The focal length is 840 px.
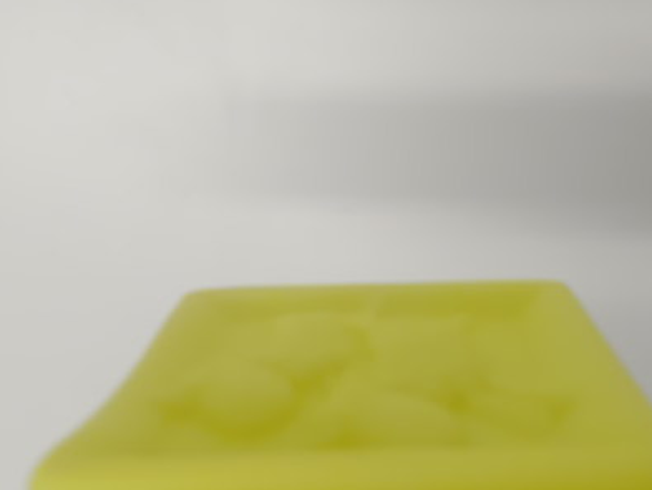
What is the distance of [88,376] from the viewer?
395mm

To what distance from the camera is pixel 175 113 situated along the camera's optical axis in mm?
365

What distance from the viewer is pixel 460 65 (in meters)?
0.35

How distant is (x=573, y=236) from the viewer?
0.36m

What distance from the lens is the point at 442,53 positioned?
0.35m

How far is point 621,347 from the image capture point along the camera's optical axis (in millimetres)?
372

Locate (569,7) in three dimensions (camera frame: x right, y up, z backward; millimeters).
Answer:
(99, 96, -343)

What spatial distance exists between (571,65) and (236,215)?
15.5 cm

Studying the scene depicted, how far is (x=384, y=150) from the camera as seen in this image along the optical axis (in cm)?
36.2

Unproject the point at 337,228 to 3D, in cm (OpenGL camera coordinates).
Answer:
(0.5, 0.7, -37.1)

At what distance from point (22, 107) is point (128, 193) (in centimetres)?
5.5

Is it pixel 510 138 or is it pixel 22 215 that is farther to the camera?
pixel 22 215

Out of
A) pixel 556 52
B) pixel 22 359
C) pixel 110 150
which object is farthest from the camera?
pixel 22 359

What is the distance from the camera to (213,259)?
0.38 meters

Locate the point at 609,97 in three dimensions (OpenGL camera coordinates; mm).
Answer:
(118, 62, -349)

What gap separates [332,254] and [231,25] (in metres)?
0.10

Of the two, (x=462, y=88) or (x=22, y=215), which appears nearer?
(x=462, y=88)

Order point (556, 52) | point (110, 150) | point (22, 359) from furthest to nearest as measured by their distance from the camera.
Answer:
1. point (22, 359)
2. point (110, 150)
3. point (556, 52)

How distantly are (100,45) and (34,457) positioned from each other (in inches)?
7.64

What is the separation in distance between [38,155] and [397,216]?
0.16 m

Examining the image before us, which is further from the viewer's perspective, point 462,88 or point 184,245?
point 184,245

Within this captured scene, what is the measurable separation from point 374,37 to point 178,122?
9.0 cm

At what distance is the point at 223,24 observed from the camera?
356 mm
